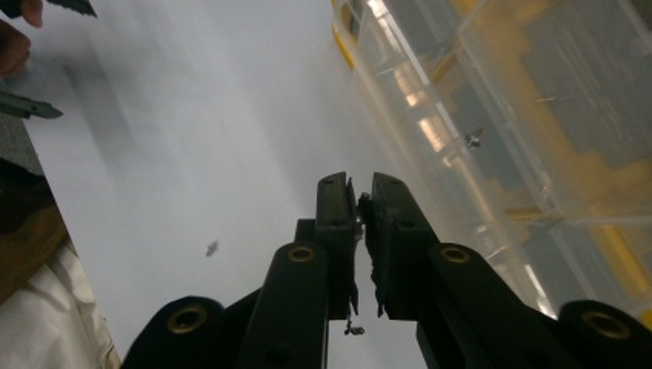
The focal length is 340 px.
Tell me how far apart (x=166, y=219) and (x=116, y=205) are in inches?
2.32

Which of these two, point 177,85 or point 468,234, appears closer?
point 468,234

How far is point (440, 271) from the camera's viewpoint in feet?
0.215

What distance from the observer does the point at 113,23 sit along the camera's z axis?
0.399 meters

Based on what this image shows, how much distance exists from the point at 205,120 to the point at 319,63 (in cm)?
15.1

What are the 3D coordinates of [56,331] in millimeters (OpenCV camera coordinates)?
(-309, 169, 381)

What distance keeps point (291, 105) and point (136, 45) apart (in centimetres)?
20.0

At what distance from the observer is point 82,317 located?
1.319ft

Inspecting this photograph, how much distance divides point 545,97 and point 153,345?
0.214 meters

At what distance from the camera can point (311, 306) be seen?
57 millimetres

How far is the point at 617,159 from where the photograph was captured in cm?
17.8

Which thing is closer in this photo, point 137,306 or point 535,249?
point 535,249

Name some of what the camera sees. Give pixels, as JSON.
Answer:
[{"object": "small screw", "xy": [357, 220]}]

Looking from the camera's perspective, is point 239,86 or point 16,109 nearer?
point 16,109

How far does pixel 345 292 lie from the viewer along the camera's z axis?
0.257ft

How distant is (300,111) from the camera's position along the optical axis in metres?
0.394

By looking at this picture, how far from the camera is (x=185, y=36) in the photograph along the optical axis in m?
0.401

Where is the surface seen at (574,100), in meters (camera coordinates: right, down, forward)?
(0.138, -0.046, 0.184)
